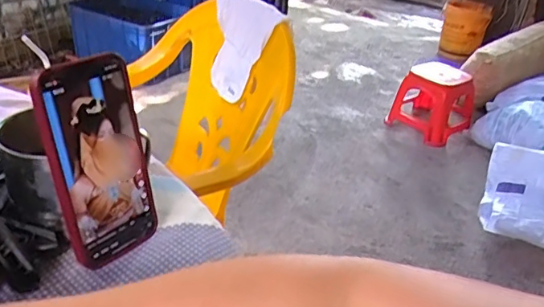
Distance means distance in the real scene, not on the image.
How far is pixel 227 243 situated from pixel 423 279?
0.650 ft

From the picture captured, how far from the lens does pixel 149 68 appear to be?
3.536 ft

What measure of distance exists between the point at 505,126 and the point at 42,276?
106.88 inches

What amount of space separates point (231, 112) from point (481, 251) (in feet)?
3.835

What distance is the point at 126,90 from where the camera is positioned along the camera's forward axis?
40.9 centimetres

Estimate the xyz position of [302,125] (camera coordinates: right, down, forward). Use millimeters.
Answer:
(122, -111, 2091)

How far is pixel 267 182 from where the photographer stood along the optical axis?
1.784 metres

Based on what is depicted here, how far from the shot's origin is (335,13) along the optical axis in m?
2.755

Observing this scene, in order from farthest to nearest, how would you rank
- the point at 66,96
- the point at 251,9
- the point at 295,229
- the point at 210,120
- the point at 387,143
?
1. the point at 387,143
2. the point at 295,229
3. the point at 210,120
4. the point at 251,9
5. the point at 66,96

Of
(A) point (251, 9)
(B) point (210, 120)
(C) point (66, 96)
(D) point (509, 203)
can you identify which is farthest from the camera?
(D) point (509, 203)

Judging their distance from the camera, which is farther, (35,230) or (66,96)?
(35,230)

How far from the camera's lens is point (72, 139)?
0.381 m

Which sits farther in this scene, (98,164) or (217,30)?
(217,30)

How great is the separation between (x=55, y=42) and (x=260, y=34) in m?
1.446

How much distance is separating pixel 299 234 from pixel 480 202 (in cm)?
85.5

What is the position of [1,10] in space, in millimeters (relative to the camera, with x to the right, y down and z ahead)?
(-1113, -589, 2140)

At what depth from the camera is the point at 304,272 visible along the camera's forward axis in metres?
0.329

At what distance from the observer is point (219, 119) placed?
3.560 feet

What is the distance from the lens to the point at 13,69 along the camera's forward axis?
2129 mm

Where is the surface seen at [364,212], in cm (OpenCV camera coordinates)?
(31.8, 20.3, 180.4)

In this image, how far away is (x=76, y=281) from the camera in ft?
1.328

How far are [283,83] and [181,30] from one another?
310mm
